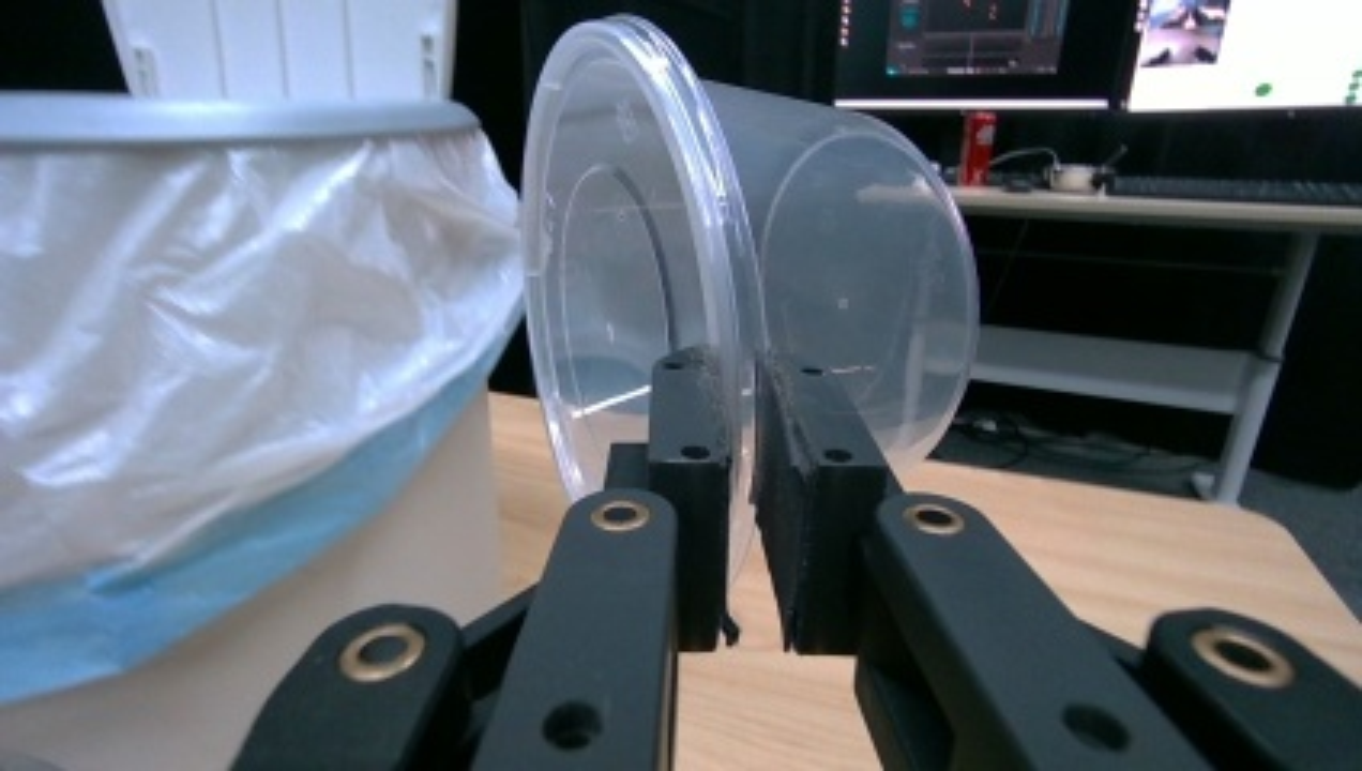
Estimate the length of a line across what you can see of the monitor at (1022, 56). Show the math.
Physical size ≈ 60.5 cm
Opposite edges: (840, 56), (1125, 56)
Size in the image = 1125 − 840 = 285 px
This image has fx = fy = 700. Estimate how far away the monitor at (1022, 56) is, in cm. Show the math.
Depth = focal length × physical size ÷ size in the image = 700 × 60.5 ÷ 285 = 148.6 cm
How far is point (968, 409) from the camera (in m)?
2.043
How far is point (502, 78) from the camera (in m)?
1.398
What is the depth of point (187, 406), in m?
0.155
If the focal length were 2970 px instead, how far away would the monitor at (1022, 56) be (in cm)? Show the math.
Depth = focal length × physical size ÷ size in the image = 2970 × 60.5 ÷ 285 = 630.5 cm
